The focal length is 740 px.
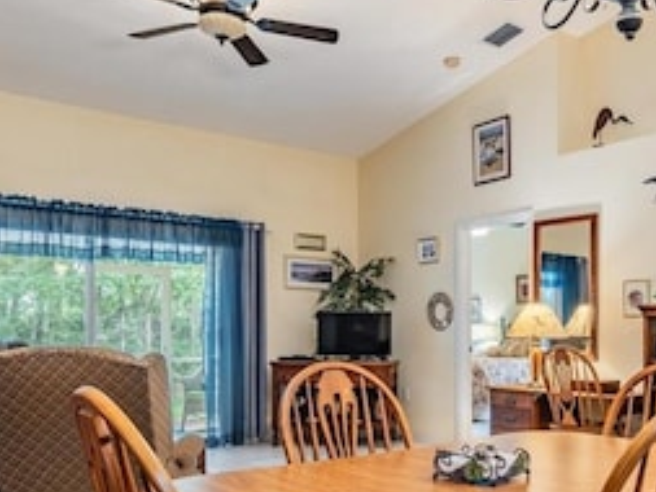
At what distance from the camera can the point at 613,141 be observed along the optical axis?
5.44 m

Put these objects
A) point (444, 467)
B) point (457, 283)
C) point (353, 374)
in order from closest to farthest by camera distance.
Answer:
point (444, 467)
point (353, 374)
point (457, 283)

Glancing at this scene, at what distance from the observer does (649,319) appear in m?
4.50

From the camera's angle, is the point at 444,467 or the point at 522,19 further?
the point at 522,19

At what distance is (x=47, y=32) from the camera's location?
5.49 metres

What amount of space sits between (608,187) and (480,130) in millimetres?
1490

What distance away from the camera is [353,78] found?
6257mm

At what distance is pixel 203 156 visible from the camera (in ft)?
23.4

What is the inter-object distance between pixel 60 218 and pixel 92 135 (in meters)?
0.75

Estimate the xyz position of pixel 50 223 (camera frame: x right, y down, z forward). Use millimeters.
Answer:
(-2107, -123, 6360)

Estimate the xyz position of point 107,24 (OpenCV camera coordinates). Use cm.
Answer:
(-137, -140, 540)

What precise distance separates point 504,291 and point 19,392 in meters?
5.89

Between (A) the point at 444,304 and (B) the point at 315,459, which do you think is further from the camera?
(A) the point at 444,304

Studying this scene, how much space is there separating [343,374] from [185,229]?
180 inches

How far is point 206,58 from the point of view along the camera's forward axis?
5861 millimetres

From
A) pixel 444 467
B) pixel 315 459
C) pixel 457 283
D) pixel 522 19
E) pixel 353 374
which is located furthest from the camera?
pixel 457 283

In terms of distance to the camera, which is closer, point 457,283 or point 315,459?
point 315,459

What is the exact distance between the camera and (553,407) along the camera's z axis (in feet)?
14.7

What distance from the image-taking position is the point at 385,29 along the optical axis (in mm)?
5534

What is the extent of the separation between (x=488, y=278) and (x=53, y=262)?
13.9 feet

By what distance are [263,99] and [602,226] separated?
303cm

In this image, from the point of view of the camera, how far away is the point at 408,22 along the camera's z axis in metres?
5.44

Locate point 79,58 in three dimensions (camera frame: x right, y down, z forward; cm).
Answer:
(-168, -127, 582)
